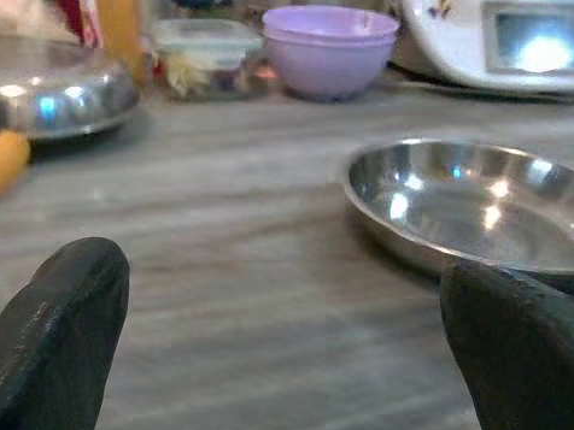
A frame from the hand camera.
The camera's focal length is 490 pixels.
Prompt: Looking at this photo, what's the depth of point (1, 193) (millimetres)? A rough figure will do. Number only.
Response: 307

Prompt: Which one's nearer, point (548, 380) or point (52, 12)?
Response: point (548, 380)

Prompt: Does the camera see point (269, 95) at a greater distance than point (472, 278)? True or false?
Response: true

